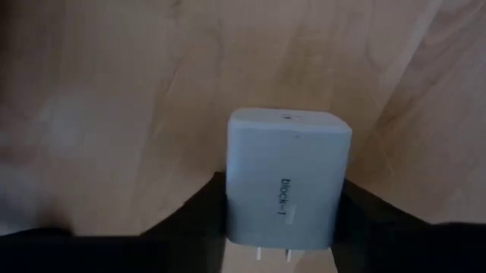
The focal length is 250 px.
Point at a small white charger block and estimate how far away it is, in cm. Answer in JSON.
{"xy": [289, 144], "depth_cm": 7.7}
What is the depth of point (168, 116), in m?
0.102
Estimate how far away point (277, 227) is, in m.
0.083
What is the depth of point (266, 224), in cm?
8.4
